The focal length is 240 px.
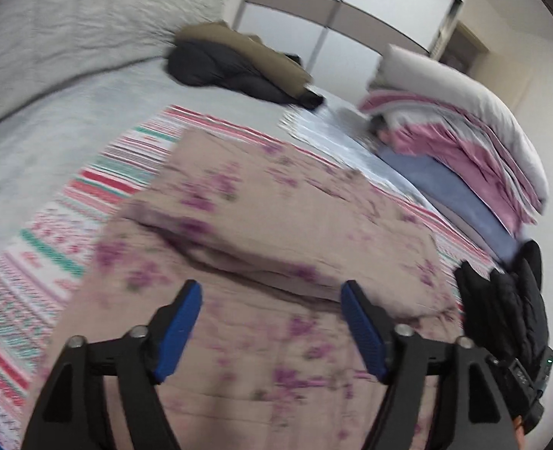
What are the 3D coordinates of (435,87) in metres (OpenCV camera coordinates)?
(0.483, -0.411, 0.497)

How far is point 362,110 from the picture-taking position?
0.676 metres

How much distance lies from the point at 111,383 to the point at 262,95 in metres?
0.820

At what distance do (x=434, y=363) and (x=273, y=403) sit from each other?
180 mm

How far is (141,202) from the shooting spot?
24.0cm

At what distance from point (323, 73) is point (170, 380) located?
222.3 cm

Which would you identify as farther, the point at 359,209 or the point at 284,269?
the point at 359,209

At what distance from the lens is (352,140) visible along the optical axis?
2.352 feet

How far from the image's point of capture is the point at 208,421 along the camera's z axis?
14.4 centimetres

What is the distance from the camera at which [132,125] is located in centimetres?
40.7

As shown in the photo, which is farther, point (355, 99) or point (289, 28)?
point (355, 99)

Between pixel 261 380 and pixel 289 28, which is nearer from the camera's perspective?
pixel 261 380

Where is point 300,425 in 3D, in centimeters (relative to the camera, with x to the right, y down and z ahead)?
(2.5, 19.8, 16.9)

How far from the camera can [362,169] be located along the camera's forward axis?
654 millimetres

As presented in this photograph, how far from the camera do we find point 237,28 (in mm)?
1504

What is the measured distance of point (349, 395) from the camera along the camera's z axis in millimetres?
208

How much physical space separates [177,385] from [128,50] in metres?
0.910

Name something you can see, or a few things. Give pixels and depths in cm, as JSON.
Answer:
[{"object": "floral padded jacket", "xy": [279, 250], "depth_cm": 24.1}]
